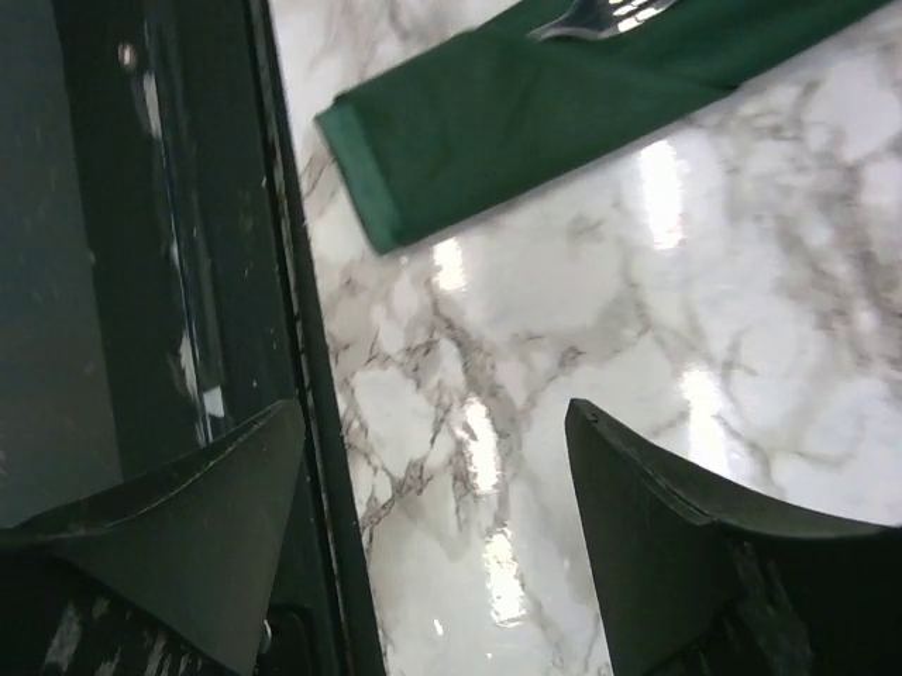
In image coordinates, the napkin at 493,113 lies on the following side of the gripper: right.
If the green hem at 340,126 were picked up and set down at the napkin at 493,113, it would have traveled across the image to the right.
